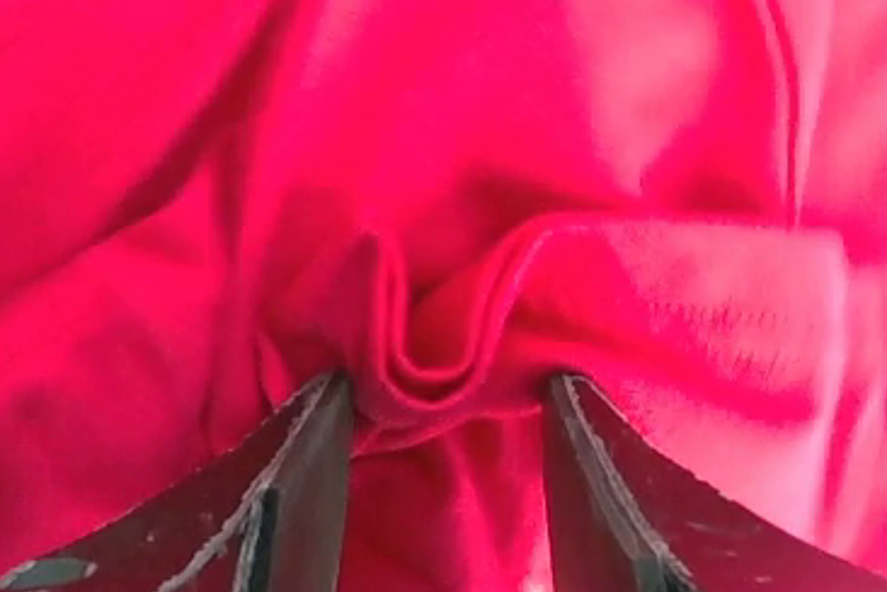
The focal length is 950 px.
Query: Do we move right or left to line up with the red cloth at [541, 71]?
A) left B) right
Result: B
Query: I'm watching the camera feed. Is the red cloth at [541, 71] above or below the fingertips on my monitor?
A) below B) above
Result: B
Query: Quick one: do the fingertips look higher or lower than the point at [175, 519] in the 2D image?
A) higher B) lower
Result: A
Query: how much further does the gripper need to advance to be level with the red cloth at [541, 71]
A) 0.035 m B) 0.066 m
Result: A
